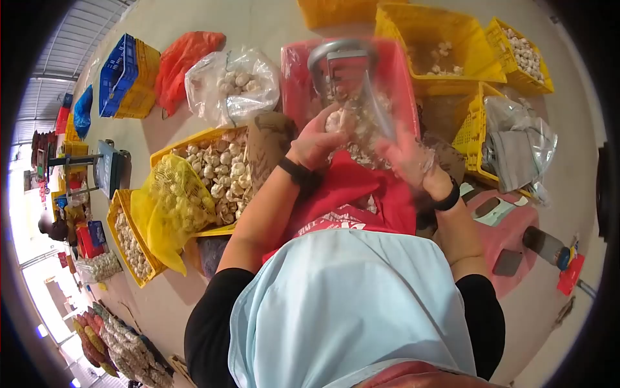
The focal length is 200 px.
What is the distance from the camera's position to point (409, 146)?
28.4cm

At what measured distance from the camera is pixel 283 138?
402 mm

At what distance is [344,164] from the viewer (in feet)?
1.588

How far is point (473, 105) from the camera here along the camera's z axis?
0.516 metres

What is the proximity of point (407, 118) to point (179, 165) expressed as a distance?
77.0 centimetres

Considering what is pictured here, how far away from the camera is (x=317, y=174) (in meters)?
0.458

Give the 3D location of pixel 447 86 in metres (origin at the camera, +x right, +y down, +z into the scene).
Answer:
(0.544, -0.426, 0.571)

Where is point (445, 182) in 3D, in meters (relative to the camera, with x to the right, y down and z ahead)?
(0.222, -0.016, 0.273)

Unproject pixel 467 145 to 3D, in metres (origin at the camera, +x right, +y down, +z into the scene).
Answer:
(0.626, -0.188, 0.599)

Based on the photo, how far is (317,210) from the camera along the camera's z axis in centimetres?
41.4

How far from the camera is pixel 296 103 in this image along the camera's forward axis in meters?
0.586

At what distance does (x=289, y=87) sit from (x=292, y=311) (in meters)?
0.583

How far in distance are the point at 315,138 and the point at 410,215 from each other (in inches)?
11.96

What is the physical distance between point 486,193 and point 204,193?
1.070 meters

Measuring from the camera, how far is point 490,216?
45.9 centimetres

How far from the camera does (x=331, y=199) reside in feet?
1.364

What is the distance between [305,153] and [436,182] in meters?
0.231
